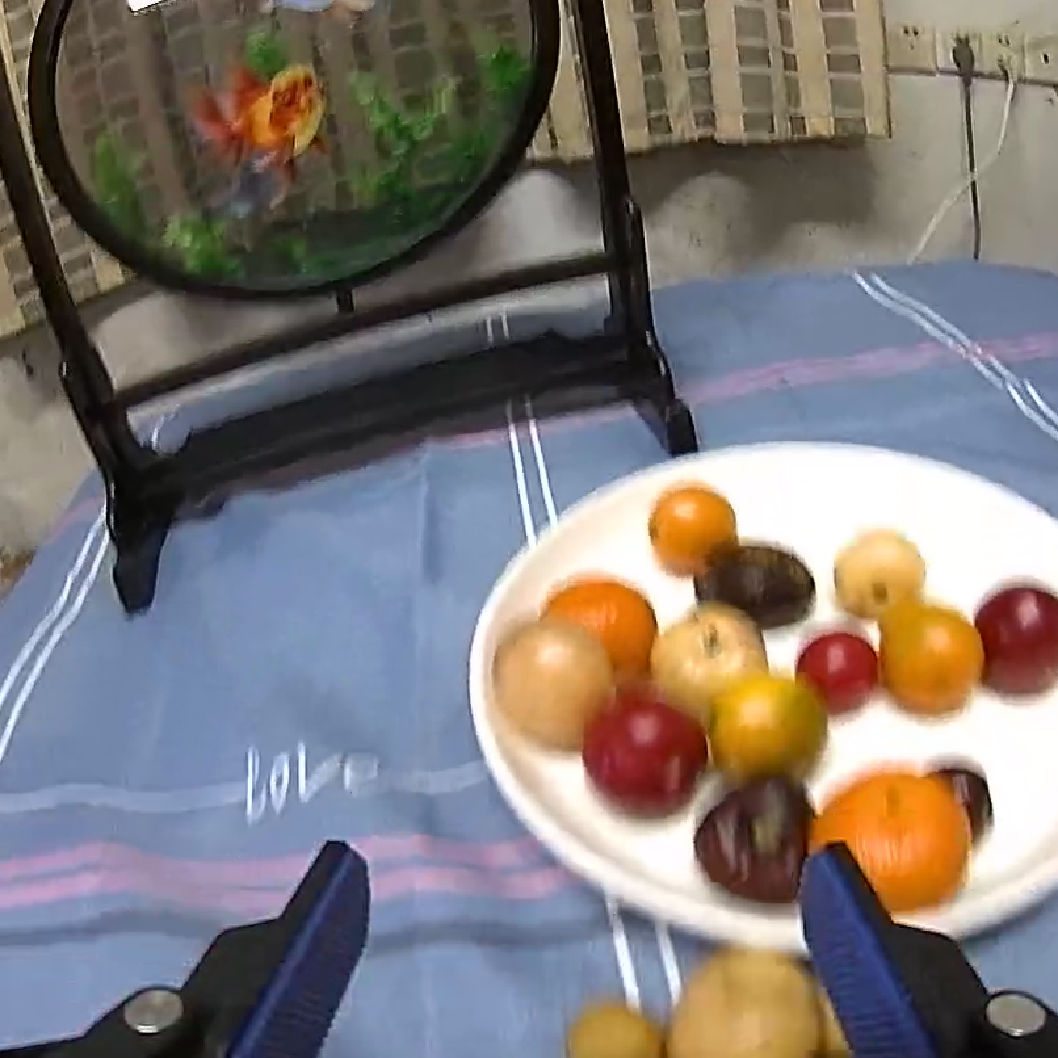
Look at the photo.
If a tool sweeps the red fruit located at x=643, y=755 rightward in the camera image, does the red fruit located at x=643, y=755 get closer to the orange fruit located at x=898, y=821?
Yes.
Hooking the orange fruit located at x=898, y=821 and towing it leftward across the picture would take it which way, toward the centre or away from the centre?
Toward the centre.
